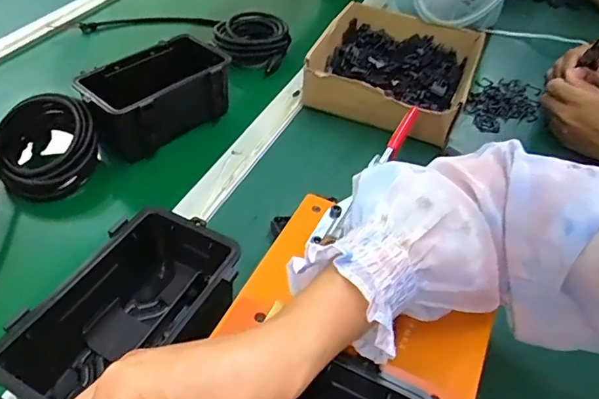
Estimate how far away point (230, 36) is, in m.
0.767
